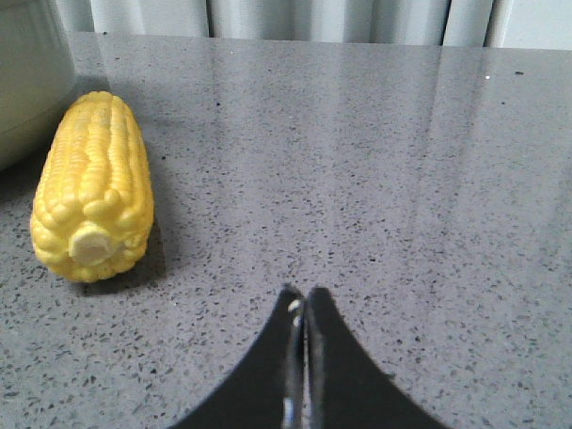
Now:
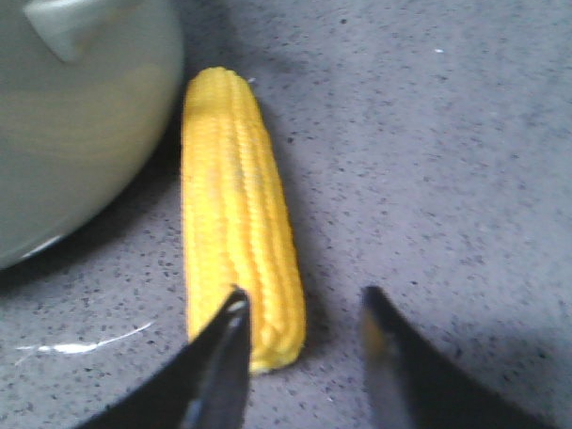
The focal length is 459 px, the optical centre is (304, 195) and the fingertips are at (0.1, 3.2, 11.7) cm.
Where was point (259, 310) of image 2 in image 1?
[105, 180]
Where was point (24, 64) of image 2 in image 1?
out of view
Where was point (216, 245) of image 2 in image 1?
[73, 150]
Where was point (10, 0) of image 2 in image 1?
out of view
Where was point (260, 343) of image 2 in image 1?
[100, 198]
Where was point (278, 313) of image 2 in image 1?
[125, 186]
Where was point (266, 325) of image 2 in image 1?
[111, 189]
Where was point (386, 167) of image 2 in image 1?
[245, 169]
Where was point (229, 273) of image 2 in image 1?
[80, 161]
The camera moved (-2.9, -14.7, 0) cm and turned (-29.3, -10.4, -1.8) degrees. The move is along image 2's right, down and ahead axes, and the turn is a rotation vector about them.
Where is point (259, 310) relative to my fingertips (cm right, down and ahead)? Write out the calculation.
Same point in image 1: (105, 180)
Lens distortion: small
With the camera's turn undone = (105, 180) rotated by (29.3, 10.4, 1.8) degrees = (180, -79)
Shift in y = -79 - 310 = -389 px
Pixels from centre = -79 - 195 = -274 px
Depth = (focal length · move down - pixels from centre · move ahead) / shift = (459 · (-14.7) - (-274) · 0) / (-389) = (-6747.3 - 0) / (-389) = -6747.3 / (-389) = 17.3 cm
Right of the camera = (x - centre x) · depth / focal length = (259 - 304) · 17.3 / 459 = -1.7 cm
Down from the camera = (y - centre y) · depth / focal length = (310 - 195) · 17.3 / 459 = 4.3 cm
Offset = (right, down, depth) - fingertips = (-1.7, 4.3, 17.3) - (0.1, 3.2, 11.7) = (-1.8, 1.1, 5.6) cm
Is that point where the fingertips would close? no
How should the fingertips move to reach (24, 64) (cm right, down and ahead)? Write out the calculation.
Same point in image 1: out of view, so can't triangulate
Depth by eye ≈ 16.0 cm
Right of the camera ≈ -9.6 cm
Down from the camera ≈ -4.5 cm
Offset = (right, down, depth) - fingertips = (-9.6, -4.5, 16.0) - (0.1, 3.2, 11.7) = (-9.7, -7.7, 4.3) cm
Is that point where the fingertips would close? no
